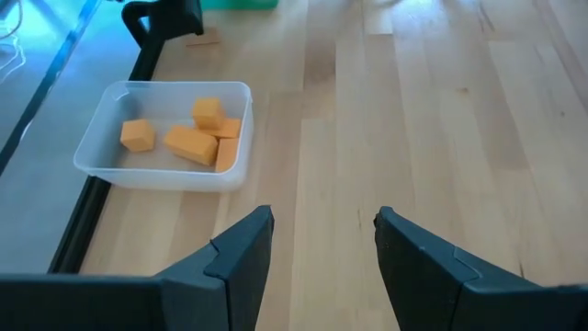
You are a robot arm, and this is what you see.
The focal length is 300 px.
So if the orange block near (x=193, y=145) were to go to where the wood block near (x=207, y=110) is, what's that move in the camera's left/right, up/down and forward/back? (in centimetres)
right: 1.8 cm; up: 4.5 cm; forward: 0.0 cm
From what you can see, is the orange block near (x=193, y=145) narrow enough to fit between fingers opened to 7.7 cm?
yep
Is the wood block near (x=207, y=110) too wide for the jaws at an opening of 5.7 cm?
nope
